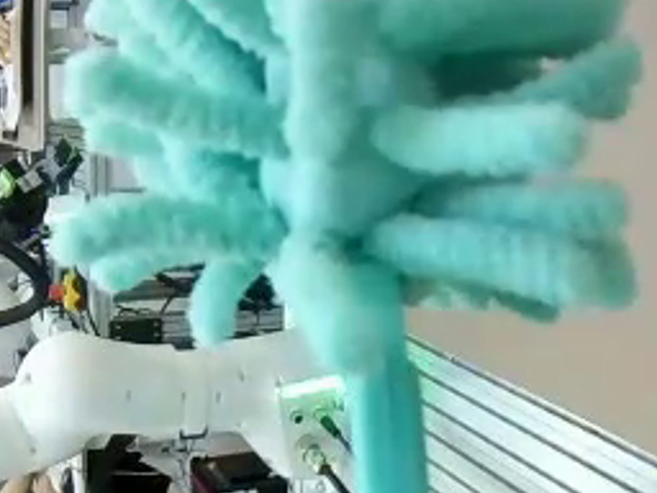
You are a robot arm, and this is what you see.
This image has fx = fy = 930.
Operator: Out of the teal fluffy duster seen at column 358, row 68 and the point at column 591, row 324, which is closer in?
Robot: the teal fluffy duster seen at column 358, row 68
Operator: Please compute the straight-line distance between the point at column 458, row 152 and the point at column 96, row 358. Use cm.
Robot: about 90 centimetres
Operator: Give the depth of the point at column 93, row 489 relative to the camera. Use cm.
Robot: about 255 centimetres
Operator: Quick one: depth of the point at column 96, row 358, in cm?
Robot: about 95 centimetres
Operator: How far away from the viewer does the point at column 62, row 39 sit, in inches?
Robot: about 96 inches
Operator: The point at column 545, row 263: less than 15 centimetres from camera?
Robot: yep
